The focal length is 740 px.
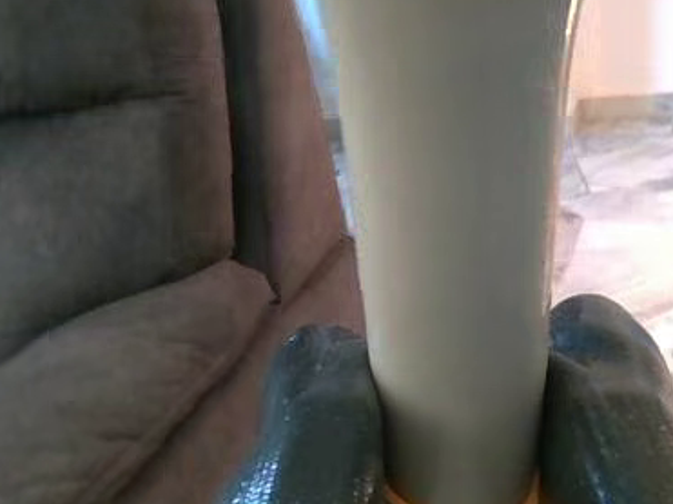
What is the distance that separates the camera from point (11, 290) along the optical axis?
79.6 centimetres

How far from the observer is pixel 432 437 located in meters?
0.079

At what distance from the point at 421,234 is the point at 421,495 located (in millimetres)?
33

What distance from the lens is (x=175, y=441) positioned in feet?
2.038

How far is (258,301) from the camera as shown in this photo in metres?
0.783

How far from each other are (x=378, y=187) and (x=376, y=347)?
0.062 feet

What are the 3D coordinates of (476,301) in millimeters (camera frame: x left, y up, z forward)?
(-14, -5, 71)

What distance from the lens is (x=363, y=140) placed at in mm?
69

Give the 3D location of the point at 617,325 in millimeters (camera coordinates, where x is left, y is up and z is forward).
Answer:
(-35, -9, 88)

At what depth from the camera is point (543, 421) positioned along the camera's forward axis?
79mm

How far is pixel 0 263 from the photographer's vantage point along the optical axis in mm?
800

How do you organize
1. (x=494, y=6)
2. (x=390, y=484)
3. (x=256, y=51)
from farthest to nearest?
(x=256, y=51)
(x=390, y=484)
(x=494, y=6)

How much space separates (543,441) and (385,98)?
1.60 inches

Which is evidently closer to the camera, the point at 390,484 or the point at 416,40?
the point at 416,40

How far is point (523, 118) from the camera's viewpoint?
64 millimetres

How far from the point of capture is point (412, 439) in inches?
3.16

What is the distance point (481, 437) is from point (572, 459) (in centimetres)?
1.3

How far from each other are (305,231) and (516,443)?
0.779 meters

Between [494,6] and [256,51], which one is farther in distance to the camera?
[256,51]

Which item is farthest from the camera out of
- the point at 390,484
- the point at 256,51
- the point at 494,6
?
the point at 256,51

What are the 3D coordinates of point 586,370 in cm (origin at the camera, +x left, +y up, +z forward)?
(-2.6, -1.2, 7.5)

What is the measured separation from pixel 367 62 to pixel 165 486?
589mm

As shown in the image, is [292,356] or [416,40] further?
[292,356]
